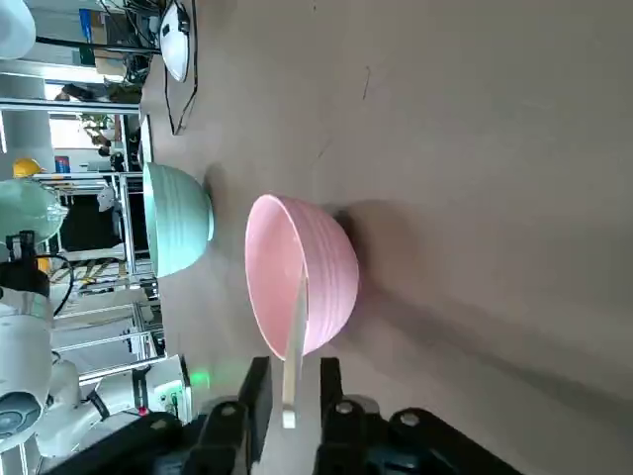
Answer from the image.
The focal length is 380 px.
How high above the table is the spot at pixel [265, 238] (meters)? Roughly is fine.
It's 0.04 meters up.

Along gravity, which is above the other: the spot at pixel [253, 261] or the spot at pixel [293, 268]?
The spot at pixel [253, 261] is higher.

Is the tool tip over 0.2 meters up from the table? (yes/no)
No.

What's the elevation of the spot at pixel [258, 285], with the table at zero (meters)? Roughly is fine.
It's 0.05 meters up.

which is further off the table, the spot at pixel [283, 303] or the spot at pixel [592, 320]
The spot at pixel [283, 303] is higher.

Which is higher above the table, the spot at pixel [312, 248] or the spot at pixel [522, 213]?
The spot at pixel [312, 248] is higher.

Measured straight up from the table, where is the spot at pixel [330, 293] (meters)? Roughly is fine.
It's 0.04 meters up.

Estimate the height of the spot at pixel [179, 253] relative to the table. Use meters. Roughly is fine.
It's 0.07 meters up.

